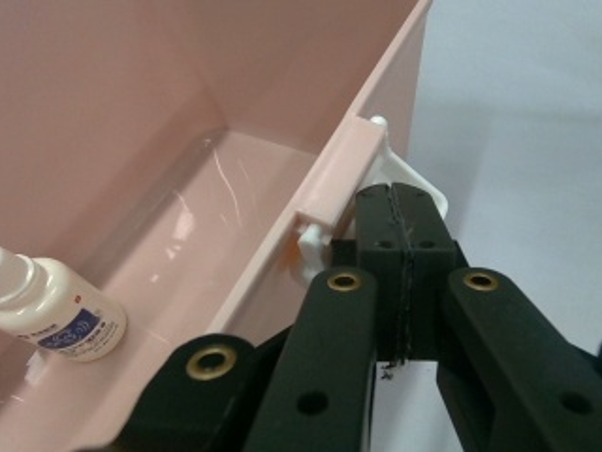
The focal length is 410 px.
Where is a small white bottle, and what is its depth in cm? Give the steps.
Pixel: (46, 306)
Edge pixels: (24, 338), (54, 261)
Span in pixels = √((54 − 24)² + (338 − 261)²) = 83 px
Physical span ≈ 3.1 cm
Distance = focal length × physical span ÷ span in pixels = 410 × 3.1 ÷ 83 = 15.3 cm
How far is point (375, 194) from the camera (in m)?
0.097
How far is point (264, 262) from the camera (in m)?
0.074
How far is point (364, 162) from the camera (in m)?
0.089
